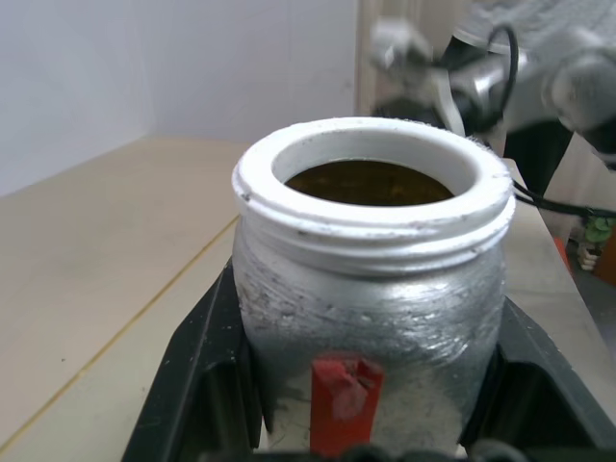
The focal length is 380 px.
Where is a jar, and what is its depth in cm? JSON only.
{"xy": [397, 286], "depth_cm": 5.2}
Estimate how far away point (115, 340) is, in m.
0.323
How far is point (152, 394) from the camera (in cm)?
5.6
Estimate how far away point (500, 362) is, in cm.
6.1
